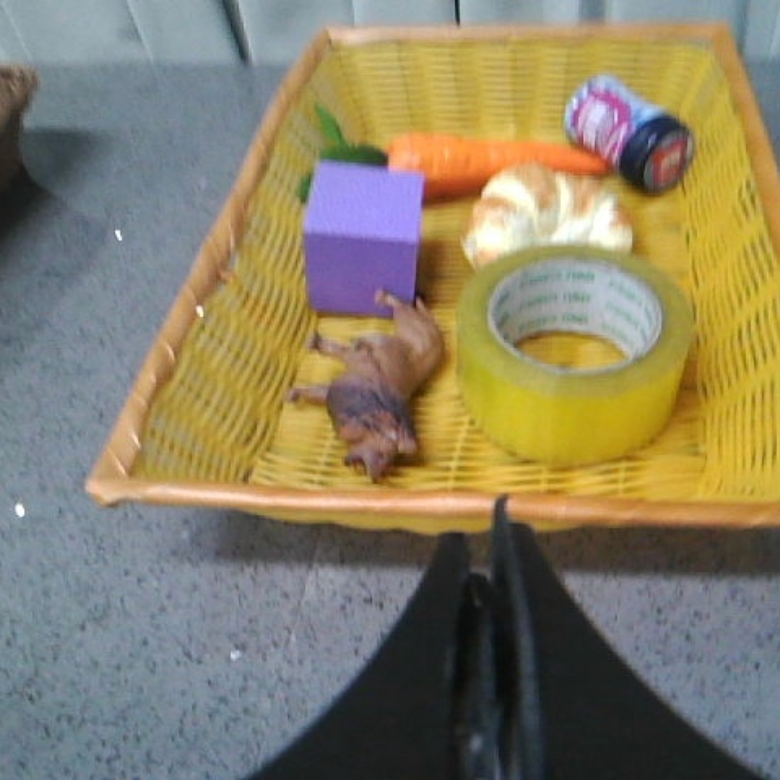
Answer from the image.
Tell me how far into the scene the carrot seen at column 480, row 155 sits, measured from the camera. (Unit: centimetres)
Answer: ~50.7 centimetres
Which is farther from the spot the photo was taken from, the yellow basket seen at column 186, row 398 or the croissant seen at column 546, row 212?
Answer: the croissant
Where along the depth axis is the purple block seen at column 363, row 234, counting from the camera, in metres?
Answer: ~0.413 metres
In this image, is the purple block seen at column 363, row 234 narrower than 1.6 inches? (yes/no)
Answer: no
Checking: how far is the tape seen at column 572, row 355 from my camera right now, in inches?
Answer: ~16.9 inches
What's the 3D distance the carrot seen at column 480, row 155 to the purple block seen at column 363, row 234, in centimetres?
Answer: ~13.1 centimetres
